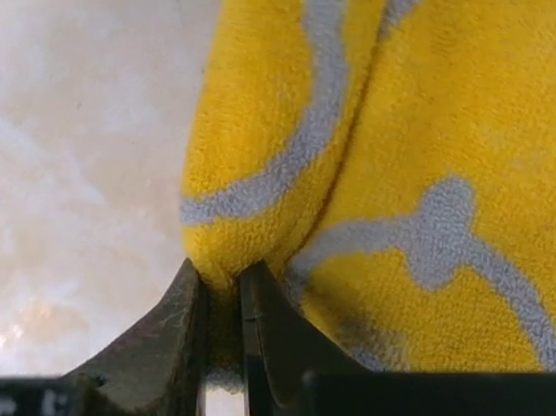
Q: The surface at (166, 366) — depth? Tell me briefly.
A: Somewhere near 0.080 metres.
Q: I'm checking: the surface at (486, 8) further than 0.08 metres from the camera? (Y/N)
A: Y
Q: Depth order question: does the surface at (145, 111) come after the surface at (305, 8) going away from the camera? (Y/N)
A: Y
Q: I'd like the distance from the camera to the surface at (102, 176). Tell me briefly.
A: Approximately 0.162 metres.
Q: Find the depth of the surface at (85, 47). Tell me briefly.
A: Approximately 0.154 metres.
